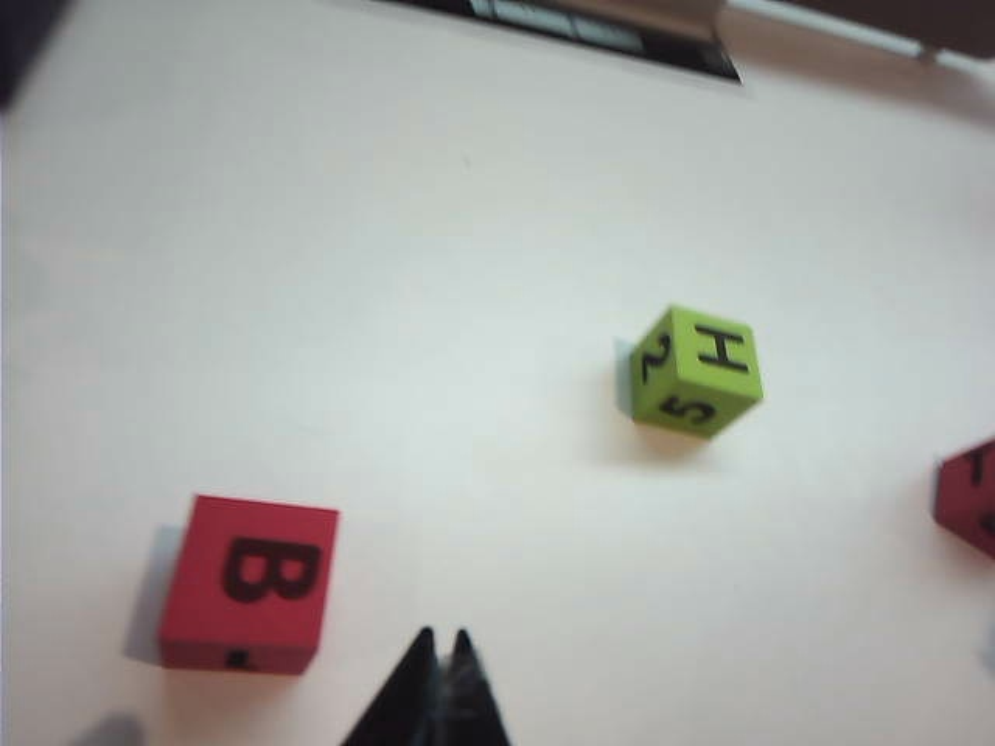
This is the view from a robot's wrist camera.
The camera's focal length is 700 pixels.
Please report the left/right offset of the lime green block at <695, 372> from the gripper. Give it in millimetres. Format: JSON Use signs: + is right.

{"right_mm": 102}

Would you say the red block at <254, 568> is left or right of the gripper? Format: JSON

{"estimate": "left"}

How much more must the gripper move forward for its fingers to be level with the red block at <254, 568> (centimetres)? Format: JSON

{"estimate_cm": 11.5}

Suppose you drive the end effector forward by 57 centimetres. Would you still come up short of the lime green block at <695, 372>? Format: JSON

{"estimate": false}

